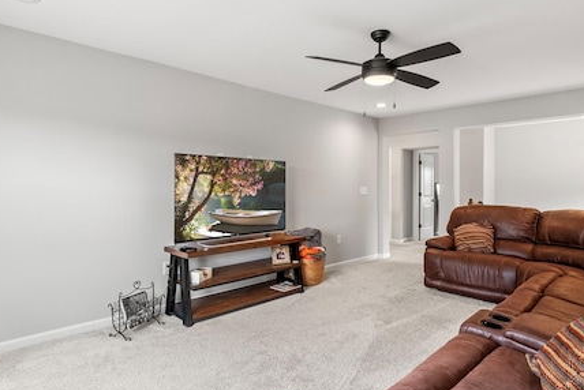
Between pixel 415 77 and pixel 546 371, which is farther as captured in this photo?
pixel 415 77

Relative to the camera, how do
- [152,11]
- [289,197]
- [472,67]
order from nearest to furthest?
[152,11] → [472,67] → [289,197]

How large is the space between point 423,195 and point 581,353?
785 centimetres

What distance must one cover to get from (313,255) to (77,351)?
262cm

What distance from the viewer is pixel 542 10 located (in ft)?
8.24

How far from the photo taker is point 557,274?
3.13m

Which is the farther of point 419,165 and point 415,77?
point 419,165

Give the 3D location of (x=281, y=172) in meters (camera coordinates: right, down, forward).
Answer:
(-0.13, -0.28, 4.43)

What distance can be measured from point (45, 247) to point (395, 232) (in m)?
7.00

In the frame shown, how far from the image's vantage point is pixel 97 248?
10.5 ft

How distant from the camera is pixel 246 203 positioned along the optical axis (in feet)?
13.3

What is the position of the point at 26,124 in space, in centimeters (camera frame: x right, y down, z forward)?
(-209, -56, 281)

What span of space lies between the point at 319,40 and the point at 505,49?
168 centimetres

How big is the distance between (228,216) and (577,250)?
11.8ft

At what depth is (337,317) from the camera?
3.46 metres

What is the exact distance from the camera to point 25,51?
110 inches

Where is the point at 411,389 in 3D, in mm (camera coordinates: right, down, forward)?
(438, 713, 1365)

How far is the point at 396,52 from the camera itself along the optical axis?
325cm

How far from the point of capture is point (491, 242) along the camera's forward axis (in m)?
4.25

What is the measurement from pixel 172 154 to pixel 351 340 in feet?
7.94

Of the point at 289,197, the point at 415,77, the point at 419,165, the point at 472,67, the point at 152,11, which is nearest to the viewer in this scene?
the point at 152,11

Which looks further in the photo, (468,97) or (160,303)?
(468,97)

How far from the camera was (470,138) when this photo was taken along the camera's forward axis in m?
6.59
